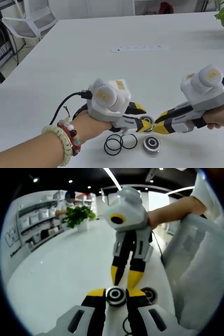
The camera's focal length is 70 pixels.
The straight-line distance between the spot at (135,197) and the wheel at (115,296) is 17.4 centimeters.
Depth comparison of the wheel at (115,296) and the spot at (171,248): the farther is the spot at (171,248).
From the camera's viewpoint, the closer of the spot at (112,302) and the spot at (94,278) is the spot at (112,302).
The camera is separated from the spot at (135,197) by 9.2 centimeters.
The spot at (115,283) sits 15.2 centimeters from the camera.
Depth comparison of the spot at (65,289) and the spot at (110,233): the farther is the spot at (110,233).
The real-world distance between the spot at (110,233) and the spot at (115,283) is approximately 42.2 centimeters.
